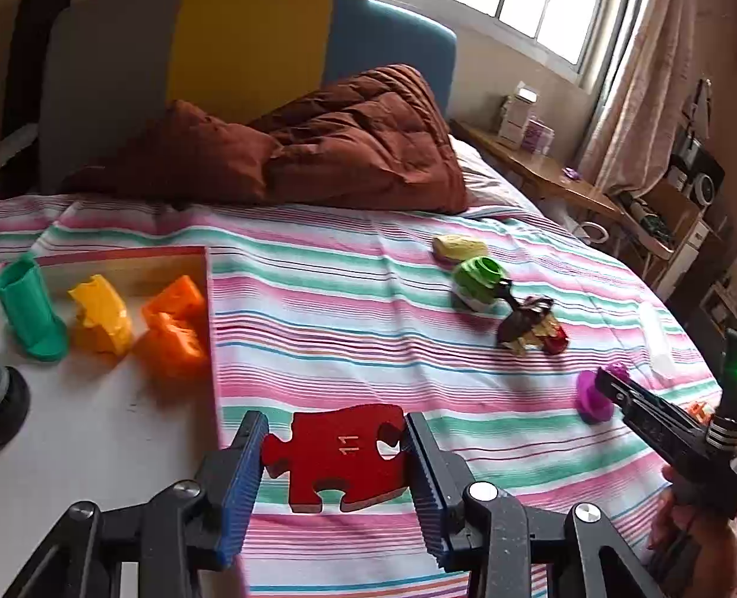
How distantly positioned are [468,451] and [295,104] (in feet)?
2.005

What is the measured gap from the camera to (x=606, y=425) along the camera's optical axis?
0.278m

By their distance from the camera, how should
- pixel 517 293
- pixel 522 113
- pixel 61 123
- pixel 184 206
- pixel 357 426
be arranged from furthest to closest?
1. pixel 522 113
2. pixel 61 123
3. pixel 517 293
4. pixel 184 206
5. pixel 357 426

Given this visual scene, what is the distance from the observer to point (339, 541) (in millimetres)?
153

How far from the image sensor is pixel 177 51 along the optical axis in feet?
2.075

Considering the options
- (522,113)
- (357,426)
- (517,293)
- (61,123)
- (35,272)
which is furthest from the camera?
(522,113)

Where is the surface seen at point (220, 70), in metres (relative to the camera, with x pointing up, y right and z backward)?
(0.555, -0.334, -0.695)

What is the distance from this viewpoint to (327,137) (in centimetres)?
41.7

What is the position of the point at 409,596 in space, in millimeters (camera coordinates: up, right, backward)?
(-146, 25, -136)

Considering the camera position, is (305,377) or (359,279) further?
(359,279)

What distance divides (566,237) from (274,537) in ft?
2.286

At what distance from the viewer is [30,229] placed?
25.6cm

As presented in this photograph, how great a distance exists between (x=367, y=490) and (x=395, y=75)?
0.681 metres

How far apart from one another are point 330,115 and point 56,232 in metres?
0.412

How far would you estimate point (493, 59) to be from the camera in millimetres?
1138

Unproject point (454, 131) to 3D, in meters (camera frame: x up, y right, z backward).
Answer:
(0.613, 0.322, -1.213)

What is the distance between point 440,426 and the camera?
0.227 meters

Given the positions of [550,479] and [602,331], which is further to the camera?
[602,331]

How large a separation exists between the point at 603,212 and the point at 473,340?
104.9cm

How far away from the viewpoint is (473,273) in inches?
13.39

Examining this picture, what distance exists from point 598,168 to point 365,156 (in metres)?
1.516

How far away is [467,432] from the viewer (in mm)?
230

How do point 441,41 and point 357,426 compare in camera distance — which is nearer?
point 357,426
